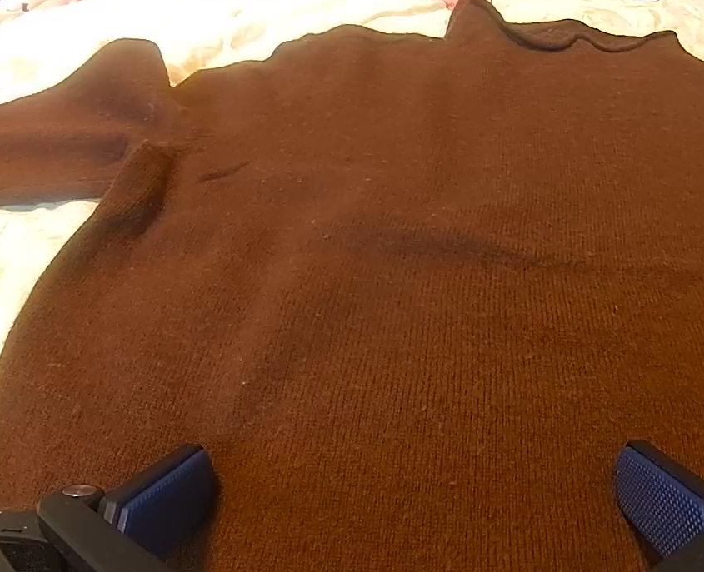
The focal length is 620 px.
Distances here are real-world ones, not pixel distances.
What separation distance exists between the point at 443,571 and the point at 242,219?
15.1 cm

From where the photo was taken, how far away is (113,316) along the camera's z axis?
19.3 centimetres

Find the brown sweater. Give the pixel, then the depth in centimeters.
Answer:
(510, 248), 20.8 centimeters

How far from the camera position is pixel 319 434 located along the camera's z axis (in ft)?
0.51

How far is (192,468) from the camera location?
0.13m

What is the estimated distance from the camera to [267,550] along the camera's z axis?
0.13 m

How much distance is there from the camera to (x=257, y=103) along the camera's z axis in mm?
317

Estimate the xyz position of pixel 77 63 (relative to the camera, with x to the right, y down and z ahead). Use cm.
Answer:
(-20.8, -16.5, 41.6)

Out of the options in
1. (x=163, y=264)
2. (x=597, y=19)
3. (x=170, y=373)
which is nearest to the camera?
(x=170, y=373)

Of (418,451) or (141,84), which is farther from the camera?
(141,84)

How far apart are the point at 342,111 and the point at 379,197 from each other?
0.296ft

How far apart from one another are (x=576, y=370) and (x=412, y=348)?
0.154ft

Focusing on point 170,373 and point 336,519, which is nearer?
point 336,519

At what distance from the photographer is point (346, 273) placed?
20.3 centimetres

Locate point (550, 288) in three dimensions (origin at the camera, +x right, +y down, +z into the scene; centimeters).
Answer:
(6.3, 0.1, 19.3)

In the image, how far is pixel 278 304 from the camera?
0.635ft

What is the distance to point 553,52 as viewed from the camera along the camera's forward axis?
14.73 inches

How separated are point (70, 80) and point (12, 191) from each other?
0.320ft
